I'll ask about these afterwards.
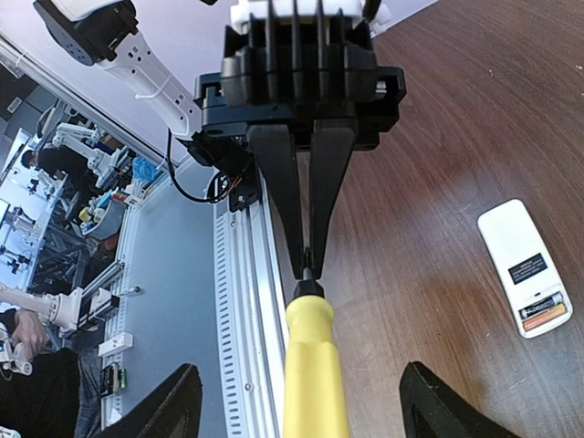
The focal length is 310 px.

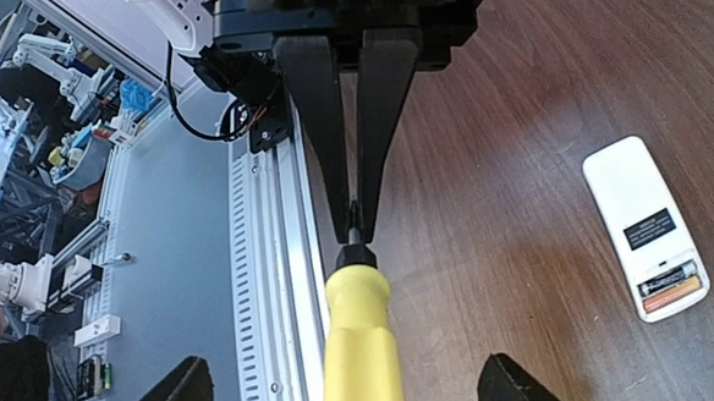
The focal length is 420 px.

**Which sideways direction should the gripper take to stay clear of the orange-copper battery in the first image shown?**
left

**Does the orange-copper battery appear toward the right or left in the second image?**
right

